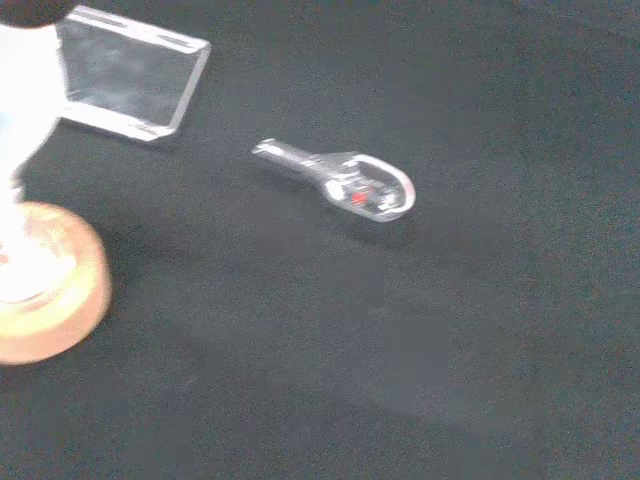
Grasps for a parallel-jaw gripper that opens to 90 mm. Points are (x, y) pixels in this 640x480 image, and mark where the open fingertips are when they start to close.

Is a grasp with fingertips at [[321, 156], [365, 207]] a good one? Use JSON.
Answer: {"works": false, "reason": "slips"}

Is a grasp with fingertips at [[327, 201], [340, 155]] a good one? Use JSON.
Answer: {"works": true}

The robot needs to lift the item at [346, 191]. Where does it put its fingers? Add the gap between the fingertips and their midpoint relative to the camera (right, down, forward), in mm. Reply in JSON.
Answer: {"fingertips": [[329, 214], [351, 148]], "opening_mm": 62, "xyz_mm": [12, -41, 409]}

